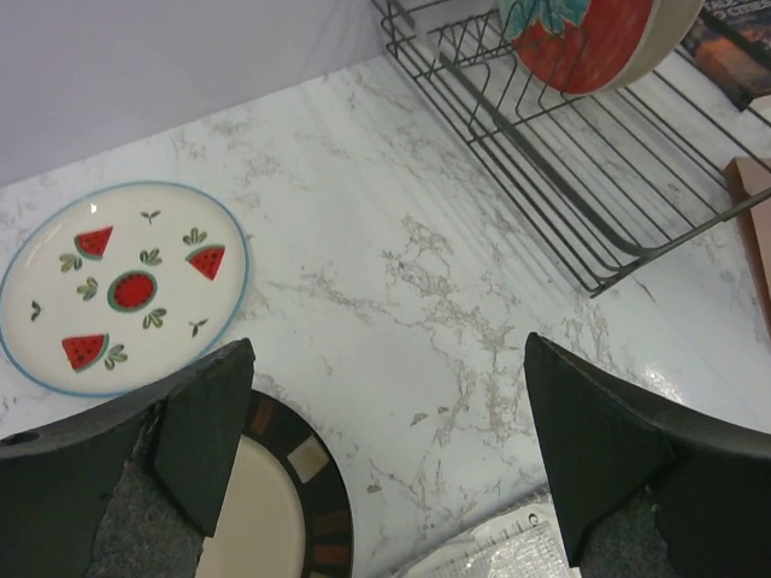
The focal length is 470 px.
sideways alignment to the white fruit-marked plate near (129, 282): left by 0.229 m
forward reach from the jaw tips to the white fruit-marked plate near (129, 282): 0.188 m
